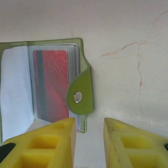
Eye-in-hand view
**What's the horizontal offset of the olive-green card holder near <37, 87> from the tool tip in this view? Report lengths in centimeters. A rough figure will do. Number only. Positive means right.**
-7

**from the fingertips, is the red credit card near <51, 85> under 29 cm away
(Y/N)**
Y.

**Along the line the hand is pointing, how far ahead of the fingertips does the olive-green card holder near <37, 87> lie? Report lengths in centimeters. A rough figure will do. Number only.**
11

